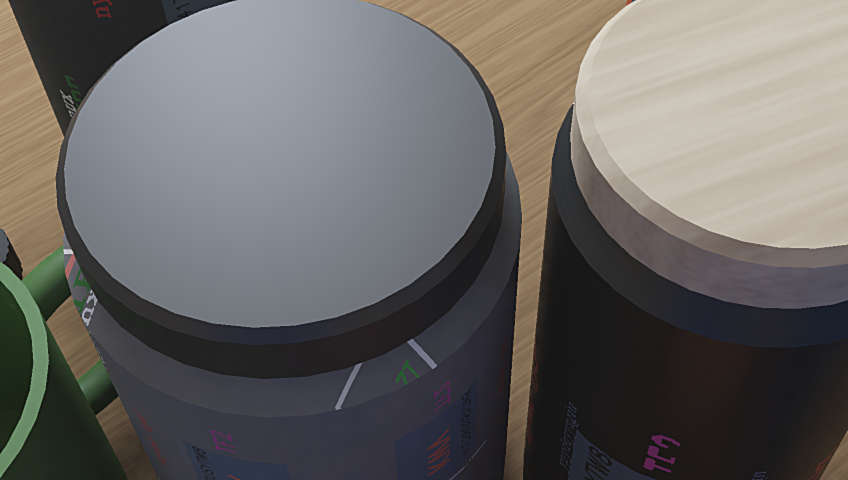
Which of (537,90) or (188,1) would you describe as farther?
(537,90)

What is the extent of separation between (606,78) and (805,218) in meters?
0.04

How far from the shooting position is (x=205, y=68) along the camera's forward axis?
225mm

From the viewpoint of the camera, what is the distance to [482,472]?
269 millimetres

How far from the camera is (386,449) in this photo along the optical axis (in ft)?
0.73

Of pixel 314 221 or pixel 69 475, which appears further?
pixel 69 475

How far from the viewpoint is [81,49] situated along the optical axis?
275 mm

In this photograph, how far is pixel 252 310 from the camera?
0.19 metres

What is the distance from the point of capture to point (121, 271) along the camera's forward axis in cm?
19.9

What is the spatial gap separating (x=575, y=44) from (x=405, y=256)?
217 millimetres

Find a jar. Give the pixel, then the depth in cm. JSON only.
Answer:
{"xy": [298, 246], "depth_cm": 20.1}

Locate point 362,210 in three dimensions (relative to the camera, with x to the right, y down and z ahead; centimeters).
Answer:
(-1.0, -0.5, 20.5)

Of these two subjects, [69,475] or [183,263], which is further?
[69,475]

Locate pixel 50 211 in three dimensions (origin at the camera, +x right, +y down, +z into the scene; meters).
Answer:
(-0.111, -0.008, 0.365)

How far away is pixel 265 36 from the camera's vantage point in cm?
22.9

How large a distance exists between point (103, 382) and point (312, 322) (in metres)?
0.13

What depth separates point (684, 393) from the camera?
206 mm
